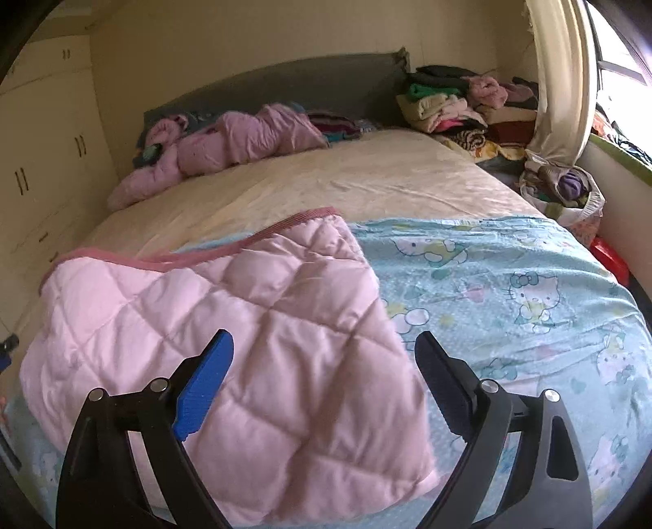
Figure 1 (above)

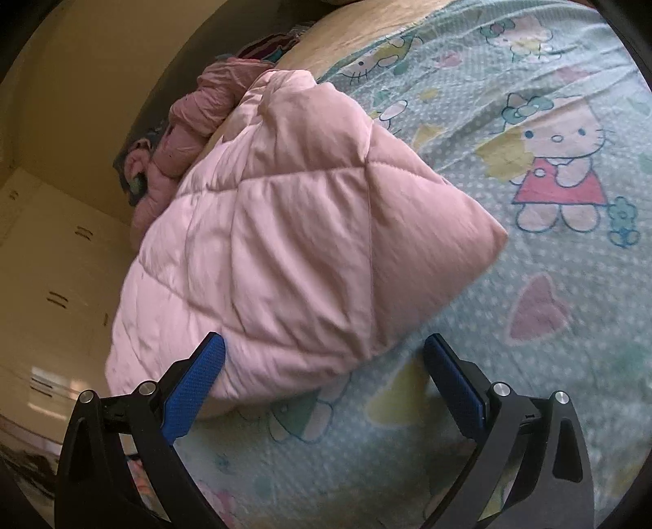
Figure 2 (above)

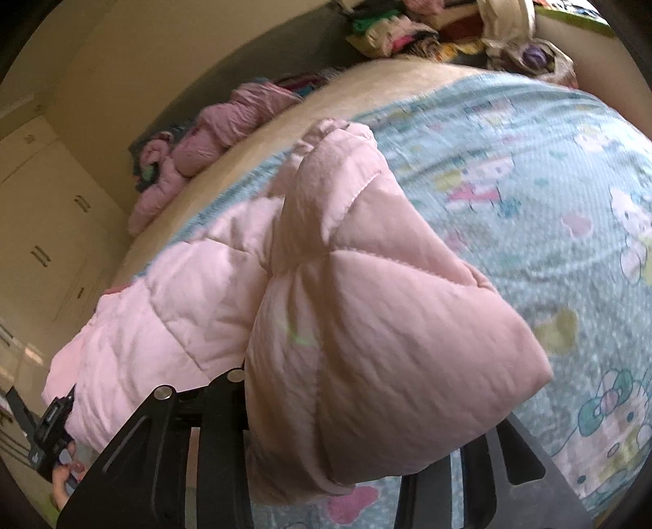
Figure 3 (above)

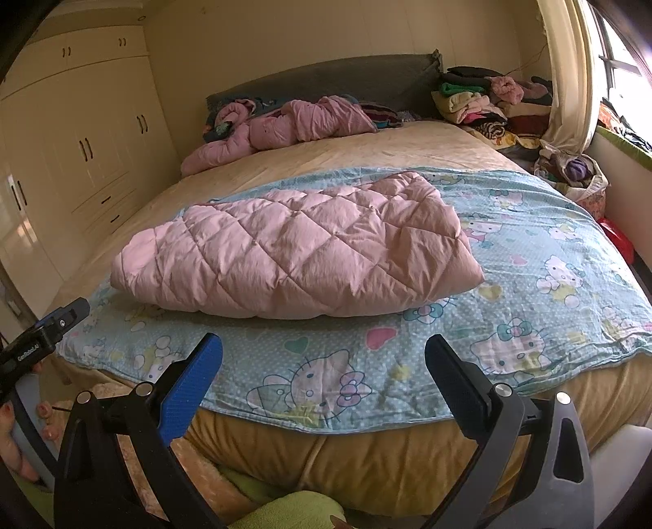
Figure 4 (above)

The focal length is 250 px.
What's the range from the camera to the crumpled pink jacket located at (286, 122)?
1.365 metres.

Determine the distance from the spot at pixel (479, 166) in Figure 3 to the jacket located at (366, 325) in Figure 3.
0.259 metres.

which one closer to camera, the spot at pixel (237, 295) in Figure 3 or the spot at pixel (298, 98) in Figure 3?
The spot at pixel (237, 295) in Figure 3.

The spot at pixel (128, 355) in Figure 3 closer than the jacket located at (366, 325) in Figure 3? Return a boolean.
False

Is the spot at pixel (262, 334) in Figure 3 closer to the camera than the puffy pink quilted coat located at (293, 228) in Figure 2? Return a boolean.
True

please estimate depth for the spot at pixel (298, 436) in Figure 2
0.130 metres.

